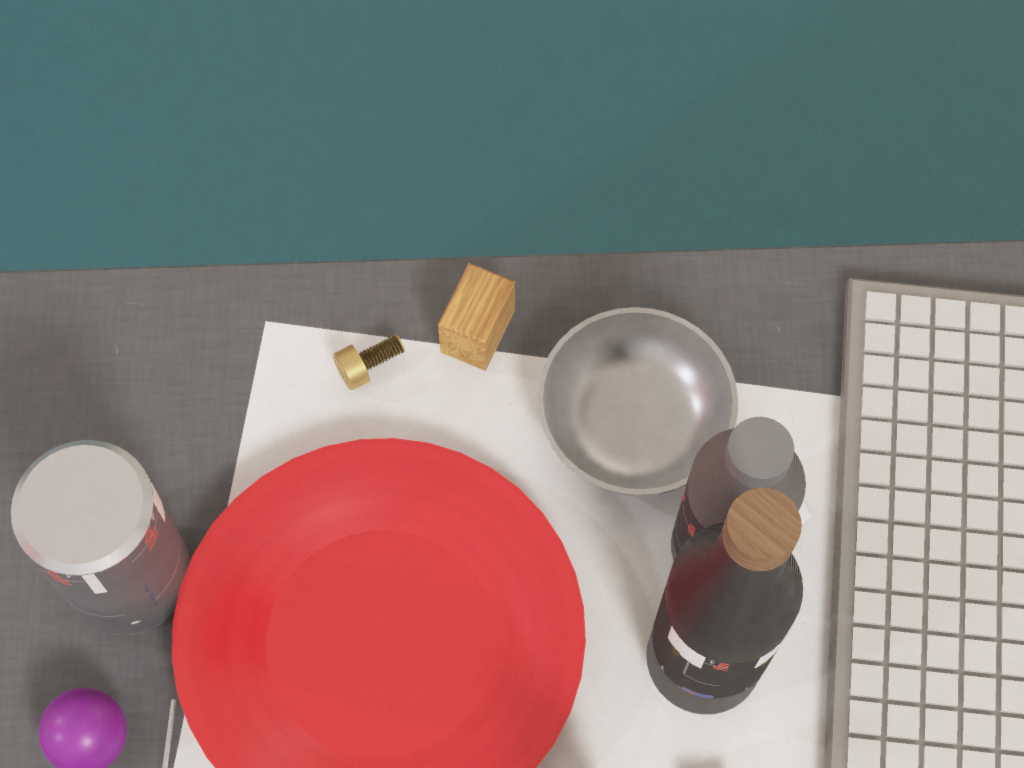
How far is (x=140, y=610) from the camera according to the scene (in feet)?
2.986

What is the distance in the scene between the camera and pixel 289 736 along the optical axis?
921mm

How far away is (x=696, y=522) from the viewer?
879 mm

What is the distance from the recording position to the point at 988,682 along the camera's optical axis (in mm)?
923

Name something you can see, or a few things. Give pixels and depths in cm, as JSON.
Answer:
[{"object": "can", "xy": [101, 536], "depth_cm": 83.9}, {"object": "bolt", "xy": [365, 360], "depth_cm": 98.8}]

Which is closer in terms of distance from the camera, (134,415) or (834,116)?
(134,415)

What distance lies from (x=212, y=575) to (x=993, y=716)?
0.403m

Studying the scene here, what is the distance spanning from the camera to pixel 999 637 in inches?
36.79

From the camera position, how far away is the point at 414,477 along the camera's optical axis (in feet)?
3.158

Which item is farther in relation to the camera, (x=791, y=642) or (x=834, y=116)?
(x=834, y=116)

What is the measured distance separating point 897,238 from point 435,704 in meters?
1.050

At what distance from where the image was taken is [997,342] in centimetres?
99.2

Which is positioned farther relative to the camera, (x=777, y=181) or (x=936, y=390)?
(x=777, y=181)

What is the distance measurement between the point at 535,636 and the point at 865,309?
258mm

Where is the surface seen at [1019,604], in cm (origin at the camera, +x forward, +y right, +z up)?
(94.1, 26.2, -11.4)

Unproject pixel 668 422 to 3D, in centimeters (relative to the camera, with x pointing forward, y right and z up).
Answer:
(98.8, 8.5, -2.1)

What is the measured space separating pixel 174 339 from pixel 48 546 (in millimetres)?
200

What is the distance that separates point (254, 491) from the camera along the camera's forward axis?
3.122 ft
